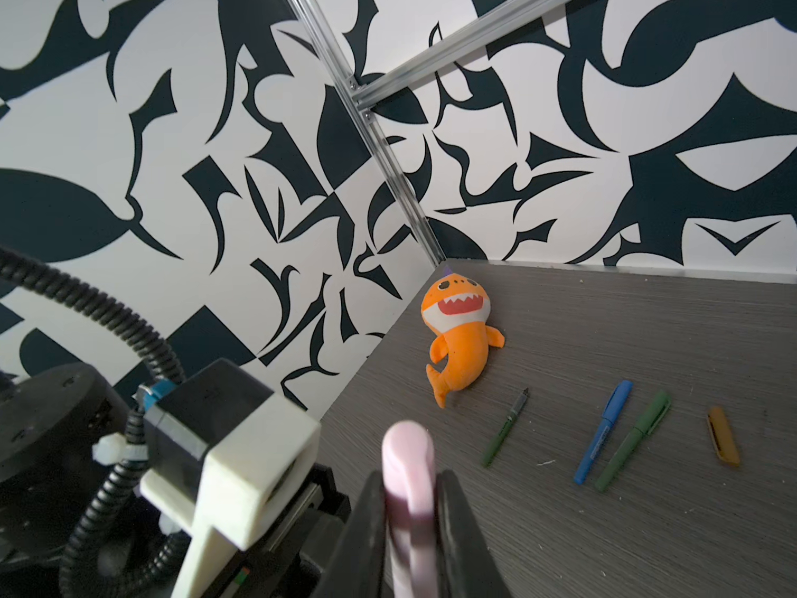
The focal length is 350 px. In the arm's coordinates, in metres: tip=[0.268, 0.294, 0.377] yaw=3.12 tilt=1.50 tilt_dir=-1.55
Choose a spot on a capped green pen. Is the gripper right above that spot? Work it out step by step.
Capped green pen: at (634, 438)
Going straight down, the gripper lands at: (408, 487)
Gap right in the image ≈ 0.099 m
Gap up in the image ≈ 0.202 m
Image right, in the arm's axes = (cos(yaw), sin(yaw)) = (cos(3.12), sin(3.12)) = (-1.000, 0.022)
Image up, in the arm's axes = (-sin(yaw), cos(yaw)) = (-0.022, -1.000)
Move = gap right × image right + gap up × image up = 0.099 × (-1.000, 0.022) + 0.202 × (-0.022, -1.000) = (-0.103, -0.200) m
New position = tip + move = (0.268, 0.294) + (-0.103, -0.200) = (0.165, 0.094) m
Length of the move = √((-0.103)² + (-0.200)²) = 0.225 m
Lined up (within 0.02 m)? 0.225 ≥ 0.02, so no
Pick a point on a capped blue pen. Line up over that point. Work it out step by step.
Capped blue pen: at (603, 430)
Going straight down, the gripper lands at: (408, 487)
Gap right in the image ≈ 0.072 m
Gap up in the image ≈ 0.221 m
Image right, in the arm's axes = (cos(yaw), sin(yaw)) = (cos(3.12), sin(3.12)) = (-1.000, 0.022)
Image up, in the arm's axes = (-sin(yaw), cos(yaw)) = (-0.022, -1.000)
Move = gap right × image right + gap up × image up = 0.072 × (-1.000, 0.022) + 0.221 × (-0.022, -1.000) = (-0.077, -0.219) m
New position = tip + move = (0.268, 0.294) + (-0.077, -0.219) = (0.191, 0.075) m
Length of the move = √((-0.077)² + (-0.219)²) = 0.232 m
Lined up already (within 0.02 m)? 0.232 ≥ 0.02, so no
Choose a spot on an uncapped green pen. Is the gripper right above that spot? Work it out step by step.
Uncapped green pen: at (505, 428)
Going straight down, the gripper lands at: (408, 487)
Gap right in the image ≈ -0.041 m, ignoring height (the point only appears right of the landing spot because of the viewpoint)
Gap up in the image ≈ 0.266 m
Image right, in the arm's axes = (cos(yaw), sin(yaw)) = (cos(3.12), sin(3.12)) = (-1.000, 0.022)
Image up, in the arm's axes = (-sin(yaw), cos(yaw)) = (-0.022, -1.000)
Move = gap right × image right + gap up × image up = -0.041 × (-1.000, 0.022) + 0.266 × (-0.022, -1.000) = (0.035, -0.267) m
New position = tip + move = (0.268, 0.294) + (0.035, -0.267) = (0.303, 0.027) m
Length of the move = √(0.035² + (-0.267)²) = 0.269 m
Lined up (within 0.02 m)? 0.269 ≥ 0.02, so no
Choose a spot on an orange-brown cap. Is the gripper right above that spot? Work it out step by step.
Orange-brown cap: at (722, 435)
Going straight down, the gripper lands at: (408, 487)
Gap right in the image ≈ 0.175 m
Gap up in the image ≈ 0.179 m
Image right, in the arm's axes = (cos(yaw), sin(yaw)) = (cos(3.12), sin(3.12)) = (-1.000, 0.022)
Image up, in the arm's axes = (-sin(yaw), cos(yaw)) = (-0.022, -1.000)
Move = gap right × image right + gap up × image up = 0.175 × (-1.000, 0.022) + 0.179 × (-0.022, -1.000) = (-0.179, -0.175) m
New position = tip + move = (0.268, 0.294) + (-0.179, -0.175) = (0.089, 0.119) m
Length of the move = √((-0.179)² + (-0.175)²) = 0.250 m
Lined up (within 0.02 m)? 0.250 ≥ 0.02, so no
